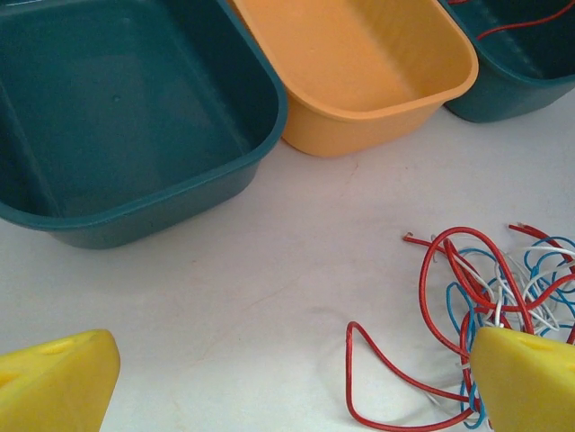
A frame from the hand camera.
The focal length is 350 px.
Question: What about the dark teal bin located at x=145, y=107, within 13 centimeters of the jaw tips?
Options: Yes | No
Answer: No

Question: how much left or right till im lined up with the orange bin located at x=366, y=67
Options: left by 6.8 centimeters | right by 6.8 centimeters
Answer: right by 6.8 centimeters

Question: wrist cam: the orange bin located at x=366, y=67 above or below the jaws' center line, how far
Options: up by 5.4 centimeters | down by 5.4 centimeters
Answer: up by 5.4 centimeters

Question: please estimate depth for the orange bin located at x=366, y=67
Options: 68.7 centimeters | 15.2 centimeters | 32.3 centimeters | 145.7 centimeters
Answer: 32.3 centimeters

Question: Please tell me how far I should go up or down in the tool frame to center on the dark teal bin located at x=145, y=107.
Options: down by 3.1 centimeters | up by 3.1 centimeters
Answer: up by 3.1 centimeters

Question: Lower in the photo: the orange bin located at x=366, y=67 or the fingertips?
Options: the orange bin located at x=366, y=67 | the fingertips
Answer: the fingertips

